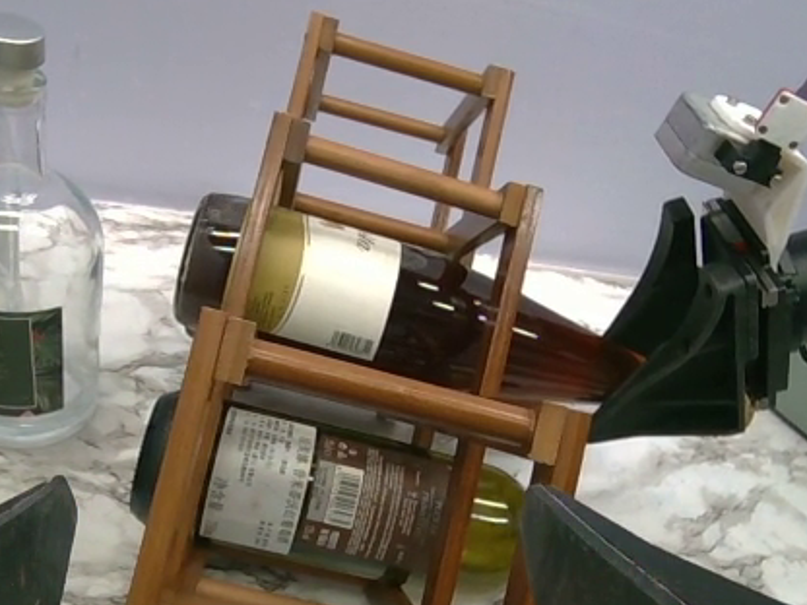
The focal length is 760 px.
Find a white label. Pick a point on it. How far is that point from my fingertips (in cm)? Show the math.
Where the fingertips would meet: at (296, 503), depth ~ 14.9 cm
White label: at (260, 466), depth ~ 36.6 cm
Ahead = object depth - fingertip depth = 36.6 - 14.9 = 21.7 cm
Right of the fingertips ~ -2.7 cm
Down from the fingertips ~ 1.0 cm
Total distance = sqrt(ahead**2 + right**2 + down**2) = sqrt(21.7**2 + (-2.7)**2 + 1.0**2) = 21.9 cm
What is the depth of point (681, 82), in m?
0.697
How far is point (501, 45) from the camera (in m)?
0.651
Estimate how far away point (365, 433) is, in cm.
39.8
